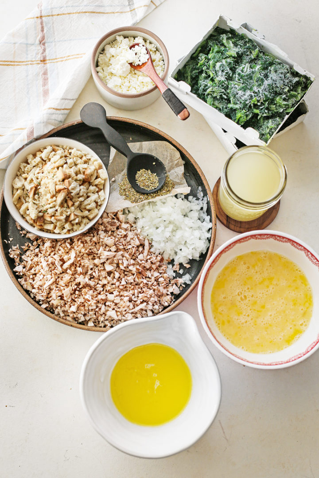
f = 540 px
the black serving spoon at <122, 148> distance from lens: 25.1 inches
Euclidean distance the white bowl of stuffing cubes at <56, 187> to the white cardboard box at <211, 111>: 7.7 inches
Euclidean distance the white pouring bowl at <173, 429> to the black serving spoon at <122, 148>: 12.7 inches
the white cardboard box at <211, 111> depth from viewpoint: 24.1 inches
